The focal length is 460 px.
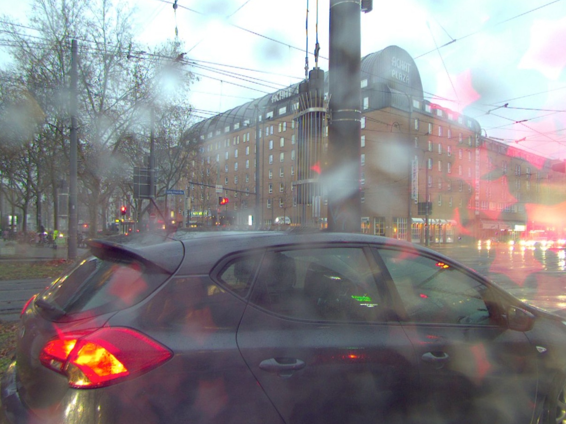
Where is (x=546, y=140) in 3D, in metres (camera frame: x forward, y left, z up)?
(11.30, -5.95, 1.56)

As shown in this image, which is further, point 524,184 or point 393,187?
point 393,187

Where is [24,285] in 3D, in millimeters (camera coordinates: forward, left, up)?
(11389, 6820, -1858)

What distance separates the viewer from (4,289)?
33.7 feet

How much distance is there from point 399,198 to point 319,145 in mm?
67131

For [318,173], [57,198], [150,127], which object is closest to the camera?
[318,173]

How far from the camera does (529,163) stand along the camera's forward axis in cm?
1147

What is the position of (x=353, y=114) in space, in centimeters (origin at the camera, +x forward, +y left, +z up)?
(647, -95, 128)

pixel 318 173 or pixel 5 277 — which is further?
pixel 5 277

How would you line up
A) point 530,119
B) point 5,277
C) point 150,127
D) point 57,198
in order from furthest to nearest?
point 150,127
point 57,198
point 5,277
point 530,119

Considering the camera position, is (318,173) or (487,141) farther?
(487,141)

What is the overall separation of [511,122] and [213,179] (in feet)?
41.9

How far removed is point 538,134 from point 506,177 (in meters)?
1.12

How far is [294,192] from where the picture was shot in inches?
254

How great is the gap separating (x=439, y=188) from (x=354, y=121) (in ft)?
256

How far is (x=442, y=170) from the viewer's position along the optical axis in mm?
81509

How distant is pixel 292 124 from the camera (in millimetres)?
6481

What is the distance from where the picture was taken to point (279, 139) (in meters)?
6.31

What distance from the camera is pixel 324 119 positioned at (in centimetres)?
642

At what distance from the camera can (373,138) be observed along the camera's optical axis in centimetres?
7082

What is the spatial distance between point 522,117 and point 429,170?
69.1 meters

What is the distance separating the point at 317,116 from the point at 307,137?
0.28 metres

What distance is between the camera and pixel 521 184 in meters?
11.5
